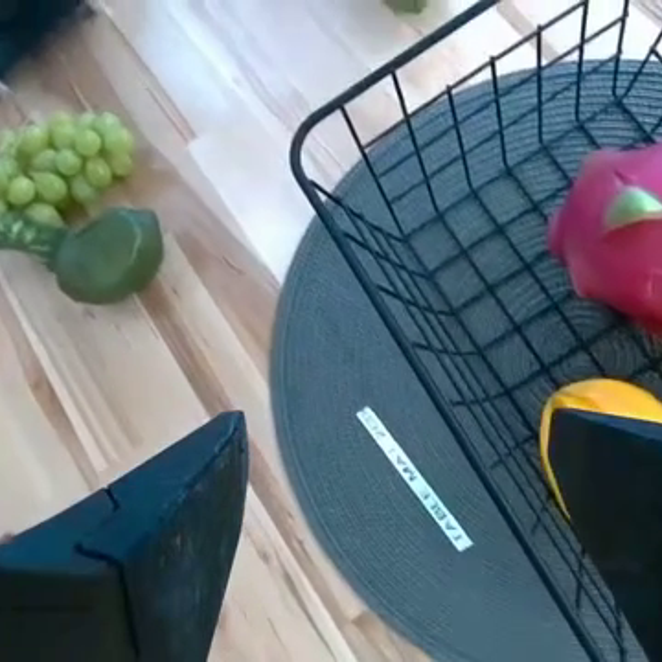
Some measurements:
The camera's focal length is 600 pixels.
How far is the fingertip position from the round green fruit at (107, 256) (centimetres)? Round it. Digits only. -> 33
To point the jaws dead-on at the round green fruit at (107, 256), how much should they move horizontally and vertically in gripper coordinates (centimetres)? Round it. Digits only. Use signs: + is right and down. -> [-16, 3]
